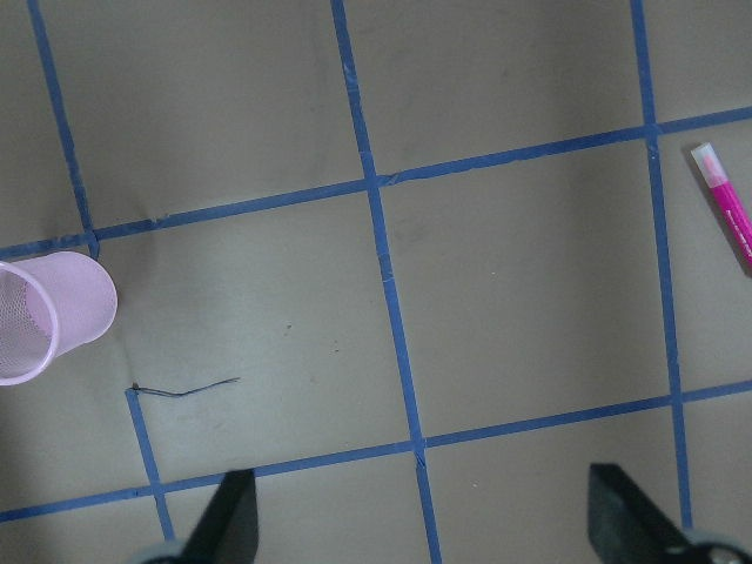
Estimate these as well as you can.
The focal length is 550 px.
Aiming the tool tip at the pink pen without moving forward requires 260 millimeters to the right and 127 millimeters up.
The estimated depth of the pink pen from the camera is 452 millimeters.
